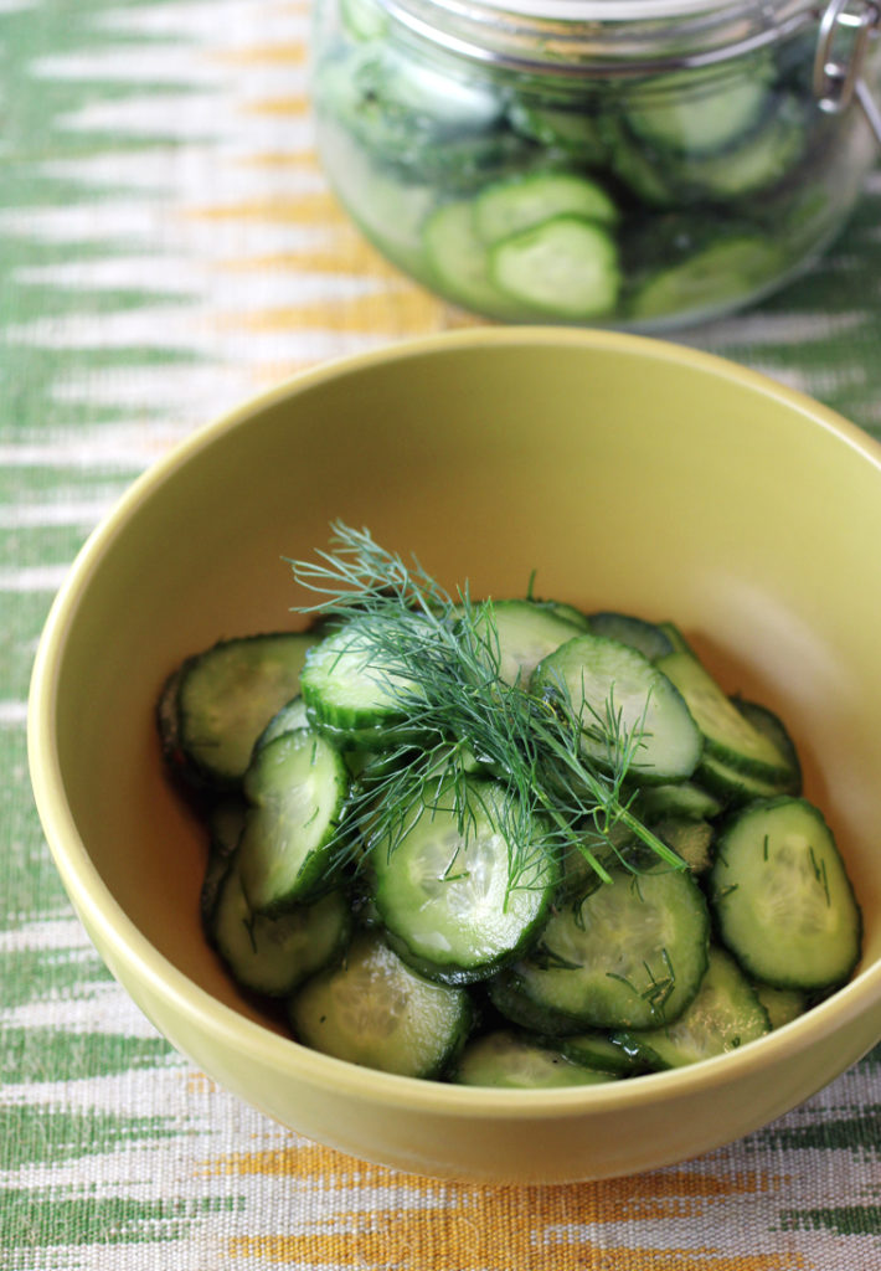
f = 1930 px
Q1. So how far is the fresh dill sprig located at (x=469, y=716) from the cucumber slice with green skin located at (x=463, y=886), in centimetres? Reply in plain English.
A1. Measured in 3D, the distance from the fresh dill sprig located at (x=469, y=716) to the cucumber slice with green skin located at (x=463, y=886) is 3 cm.

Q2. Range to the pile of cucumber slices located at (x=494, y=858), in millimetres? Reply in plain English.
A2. The camera is separated from the pile of cucumber slices located at (x=494, y=858) by 355 mm.

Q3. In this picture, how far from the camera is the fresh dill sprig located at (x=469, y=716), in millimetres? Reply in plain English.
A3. Relative to the camera, the fresh dill sprig located at (x=469, y=716) sits at a depth of 369 mm.

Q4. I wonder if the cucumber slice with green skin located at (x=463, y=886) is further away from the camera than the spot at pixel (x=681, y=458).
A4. no

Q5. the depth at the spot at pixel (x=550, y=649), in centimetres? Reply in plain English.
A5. The camera sees the spot at pixel (x=550, y=649) at a depth of 39 cm.

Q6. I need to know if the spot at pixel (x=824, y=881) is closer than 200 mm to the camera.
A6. no

